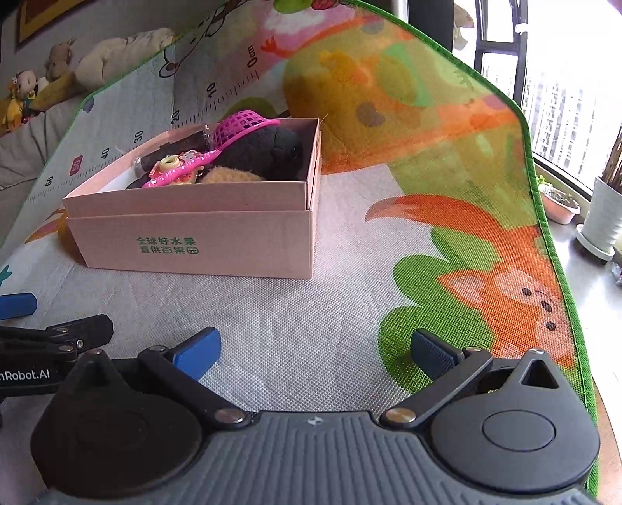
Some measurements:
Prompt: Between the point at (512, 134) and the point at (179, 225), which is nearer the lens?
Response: the point at (179, 225)

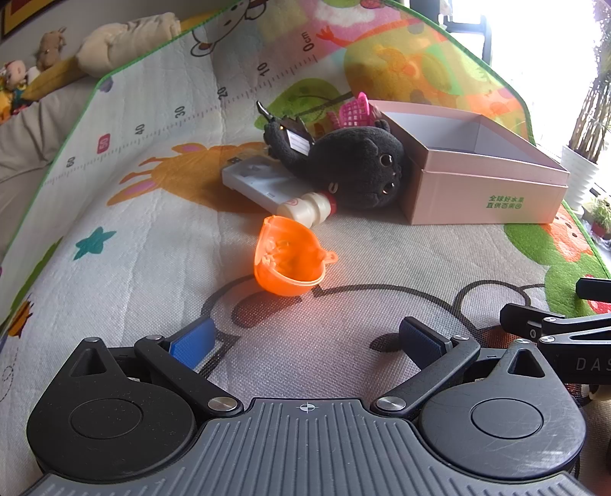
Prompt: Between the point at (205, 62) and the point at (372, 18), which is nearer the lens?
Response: the point at (372, 18)

